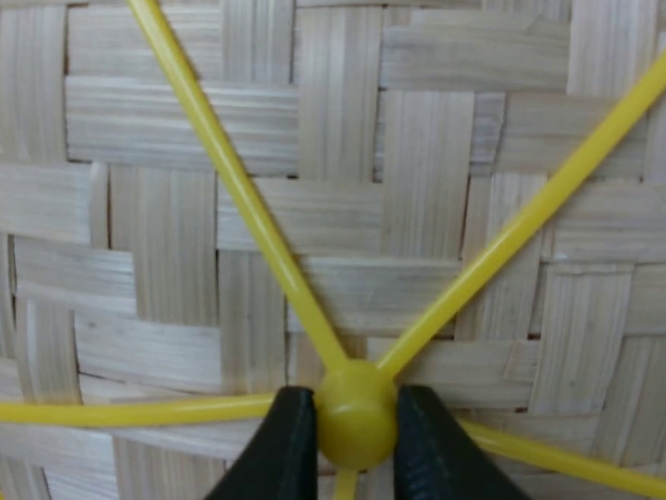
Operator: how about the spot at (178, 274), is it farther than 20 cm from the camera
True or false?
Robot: false
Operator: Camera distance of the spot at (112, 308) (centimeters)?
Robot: 13.6 cm
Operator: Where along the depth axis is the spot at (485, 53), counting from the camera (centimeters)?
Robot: 11.9 cm
